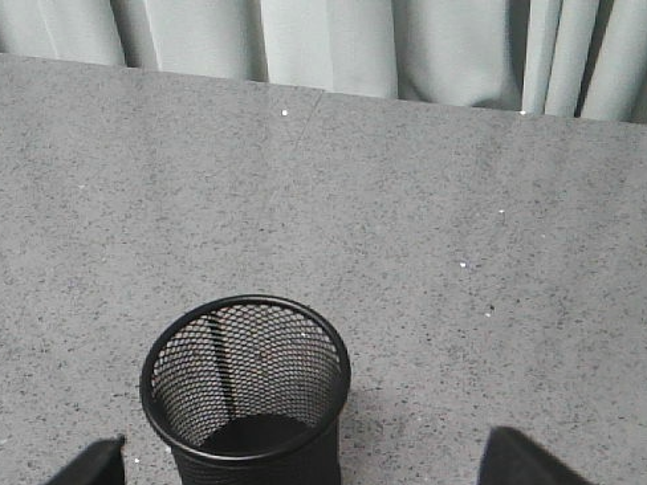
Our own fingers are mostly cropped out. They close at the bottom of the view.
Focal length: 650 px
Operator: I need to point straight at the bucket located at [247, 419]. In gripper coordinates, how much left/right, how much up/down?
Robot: 30 mm left / 114 mm down.
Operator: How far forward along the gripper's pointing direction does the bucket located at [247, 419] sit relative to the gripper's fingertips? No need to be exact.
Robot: 214 mm.
